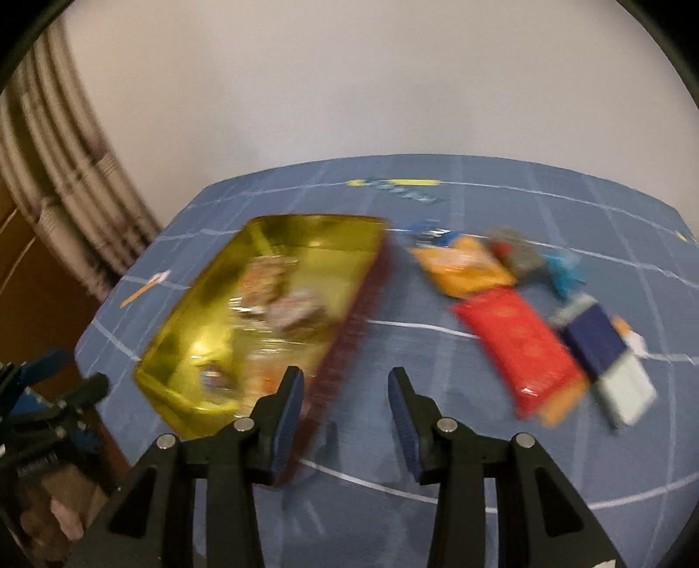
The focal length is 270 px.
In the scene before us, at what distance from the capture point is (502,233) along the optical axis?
0.219m

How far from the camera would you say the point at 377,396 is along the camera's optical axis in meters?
0.186

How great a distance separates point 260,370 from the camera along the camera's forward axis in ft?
0.732

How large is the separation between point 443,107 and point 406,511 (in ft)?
1.712

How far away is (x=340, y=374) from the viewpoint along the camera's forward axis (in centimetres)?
18.8

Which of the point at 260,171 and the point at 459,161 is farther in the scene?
the point at 260,171

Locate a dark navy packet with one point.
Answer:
[596, 337]

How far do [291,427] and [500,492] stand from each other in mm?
74

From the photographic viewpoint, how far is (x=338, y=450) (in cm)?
16.7

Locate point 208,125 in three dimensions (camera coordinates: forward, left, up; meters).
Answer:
(0.499, 0.340, 0.443)

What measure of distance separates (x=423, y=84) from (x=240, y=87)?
1.232 ft

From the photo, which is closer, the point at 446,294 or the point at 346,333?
the point at 346,333

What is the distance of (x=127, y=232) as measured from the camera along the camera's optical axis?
0.811m

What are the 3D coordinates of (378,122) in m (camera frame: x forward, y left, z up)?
(0.407, -0.062, 0.327)

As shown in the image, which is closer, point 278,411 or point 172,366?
point 278,411

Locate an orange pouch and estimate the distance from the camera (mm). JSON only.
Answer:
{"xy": [463, 269], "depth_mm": 209}

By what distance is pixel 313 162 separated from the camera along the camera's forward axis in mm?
513

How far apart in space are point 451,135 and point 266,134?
0.386 meters

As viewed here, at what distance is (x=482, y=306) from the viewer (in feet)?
0.643

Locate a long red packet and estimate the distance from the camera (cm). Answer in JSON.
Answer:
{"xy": [520, 345], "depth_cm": 16.3}
